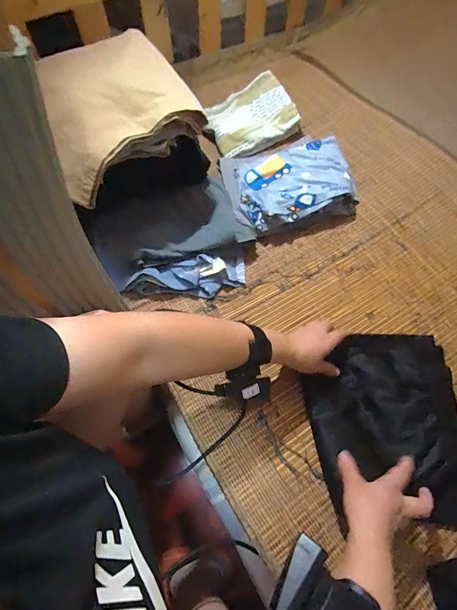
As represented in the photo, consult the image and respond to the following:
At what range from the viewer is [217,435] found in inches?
18.20

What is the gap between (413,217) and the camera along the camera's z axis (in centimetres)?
65.6

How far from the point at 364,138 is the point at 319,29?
0.424 meters

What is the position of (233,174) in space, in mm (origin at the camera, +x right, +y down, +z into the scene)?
(11, -265, 657)

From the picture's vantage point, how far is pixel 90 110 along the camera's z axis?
45.8cm

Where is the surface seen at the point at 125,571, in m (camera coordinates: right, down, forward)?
(-0.078, 0.204, 0.247)

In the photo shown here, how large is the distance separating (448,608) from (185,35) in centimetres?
112.8

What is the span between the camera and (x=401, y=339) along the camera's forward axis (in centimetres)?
54.5

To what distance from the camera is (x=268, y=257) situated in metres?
0.626

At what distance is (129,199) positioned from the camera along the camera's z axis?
0.625 m

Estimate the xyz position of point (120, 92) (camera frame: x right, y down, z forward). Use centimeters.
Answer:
(-15.6, -30.6, 46.7)

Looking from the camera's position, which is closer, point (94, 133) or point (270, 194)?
point (94, 133)

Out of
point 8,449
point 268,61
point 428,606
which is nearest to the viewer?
point 8,449

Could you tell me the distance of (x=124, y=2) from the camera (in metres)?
0.636

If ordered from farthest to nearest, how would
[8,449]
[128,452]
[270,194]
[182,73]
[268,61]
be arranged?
[268,61] > [182,73] > [128,452] > [270,194] > [8,449]

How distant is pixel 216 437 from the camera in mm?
460

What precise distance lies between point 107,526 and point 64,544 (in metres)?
0.041

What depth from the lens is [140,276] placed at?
541mm

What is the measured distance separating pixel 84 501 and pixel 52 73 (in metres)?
0.610

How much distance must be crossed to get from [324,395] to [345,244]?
31.0 cm

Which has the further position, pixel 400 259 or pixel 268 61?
pixel 268 61

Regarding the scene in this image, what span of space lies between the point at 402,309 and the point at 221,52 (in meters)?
0.772

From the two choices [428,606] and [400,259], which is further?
[400,259]
